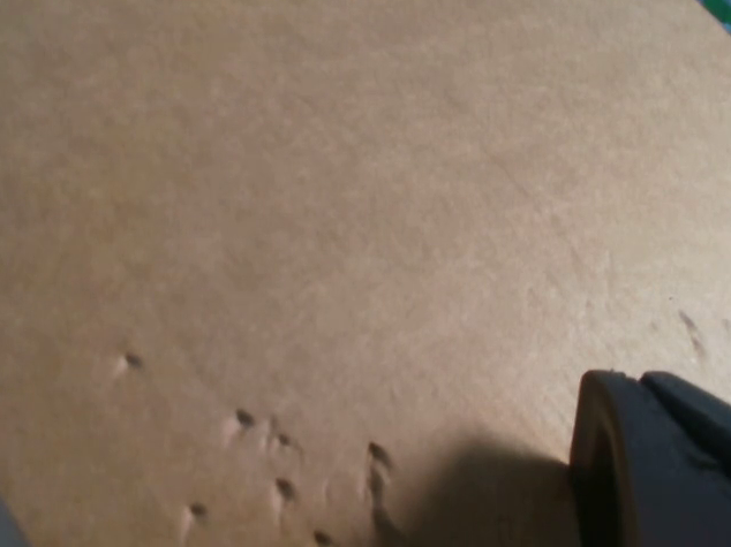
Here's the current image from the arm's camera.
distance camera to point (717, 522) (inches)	2.7
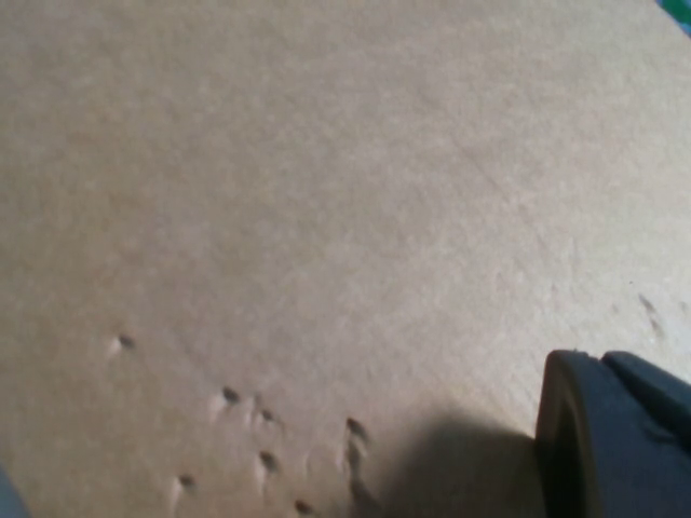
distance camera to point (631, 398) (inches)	3.8
